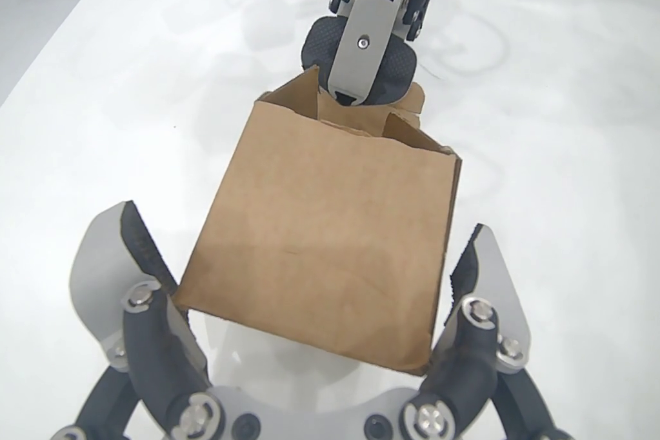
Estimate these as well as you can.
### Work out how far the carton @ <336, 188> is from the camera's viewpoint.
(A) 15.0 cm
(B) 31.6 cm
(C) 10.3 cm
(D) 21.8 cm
C

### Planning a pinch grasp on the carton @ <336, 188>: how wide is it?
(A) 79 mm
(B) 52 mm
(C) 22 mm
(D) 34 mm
A

